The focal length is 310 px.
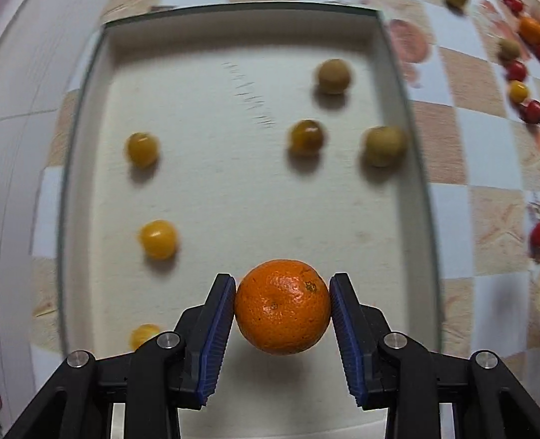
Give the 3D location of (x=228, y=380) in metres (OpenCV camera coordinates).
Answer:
(-0.025, 0.095, 0.163)

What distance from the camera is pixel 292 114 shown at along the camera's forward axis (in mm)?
192

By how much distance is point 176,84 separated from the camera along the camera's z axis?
19.5cm

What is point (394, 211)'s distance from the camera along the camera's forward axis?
7.20 inches

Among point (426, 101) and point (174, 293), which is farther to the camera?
point (426, 101)

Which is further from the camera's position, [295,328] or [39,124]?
[39,124]

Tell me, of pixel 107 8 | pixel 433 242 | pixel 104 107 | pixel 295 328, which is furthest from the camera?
pixel 107 8

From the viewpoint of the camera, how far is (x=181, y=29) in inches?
7.45

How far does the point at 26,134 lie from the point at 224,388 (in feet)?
3.66

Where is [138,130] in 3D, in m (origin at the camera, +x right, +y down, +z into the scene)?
(-0.089, -0.059, 0.189)

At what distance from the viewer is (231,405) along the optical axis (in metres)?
0.16

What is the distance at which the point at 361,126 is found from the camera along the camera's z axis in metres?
0.19

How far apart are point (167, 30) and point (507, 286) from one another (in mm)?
316

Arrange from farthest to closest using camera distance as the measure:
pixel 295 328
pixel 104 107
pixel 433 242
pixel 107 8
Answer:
pixel 107 8 → pixel 104 107 → pixel 433 242 → pixel 295 328

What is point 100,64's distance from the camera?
176mm

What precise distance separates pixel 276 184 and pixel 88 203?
0.405 feet

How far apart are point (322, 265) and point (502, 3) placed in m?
0.40

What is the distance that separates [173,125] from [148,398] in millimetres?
171

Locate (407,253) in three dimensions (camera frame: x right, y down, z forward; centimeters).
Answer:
(8.4, 2.2, 17.6)

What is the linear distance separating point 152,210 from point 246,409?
133 millimetres

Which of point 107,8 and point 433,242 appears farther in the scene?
point 107,8

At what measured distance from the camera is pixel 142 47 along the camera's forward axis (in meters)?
0.20

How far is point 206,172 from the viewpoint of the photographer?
0.18 m
